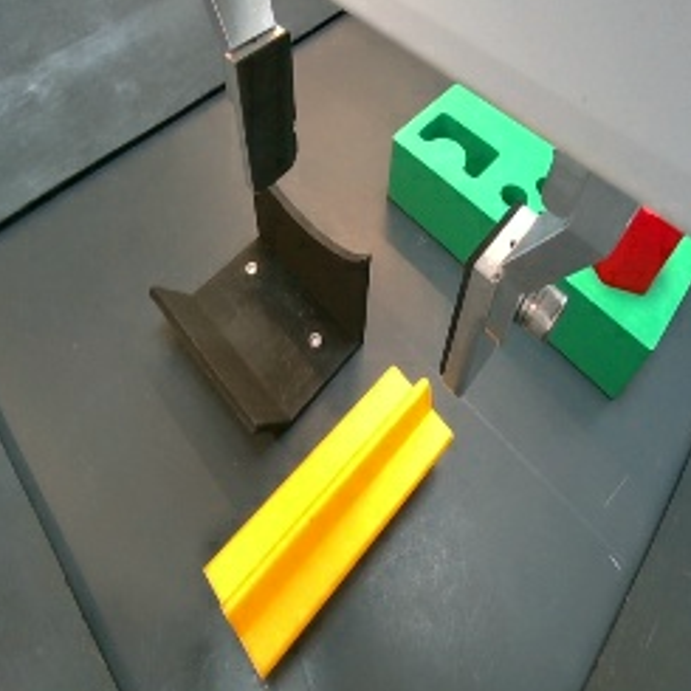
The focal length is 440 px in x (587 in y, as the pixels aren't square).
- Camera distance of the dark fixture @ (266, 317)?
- The camera is 34.4 centimetres from the dark fixture @ (266, 317).
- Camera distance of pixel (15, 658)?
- The camera is 21.6 centimetres from pixel (15, 658).
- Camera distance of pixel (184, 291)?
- The camera is 36.2 centimetres from pixel (184, 291).
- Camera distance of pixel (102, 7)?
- The camera is 41.9 centimetres from pixel (102, 7).
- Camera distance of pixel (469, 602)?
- The camera is 26.6 centimetres from pixel (469, 602).
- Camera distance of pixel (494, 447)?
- The camera is 31.1 centimetres from pixel (494, 447).
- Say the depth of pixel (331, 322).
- Roughly 34.3 centimetres from the viewpoint.
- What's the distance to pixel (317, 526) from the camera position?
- 23.8 centimetres from the camera.
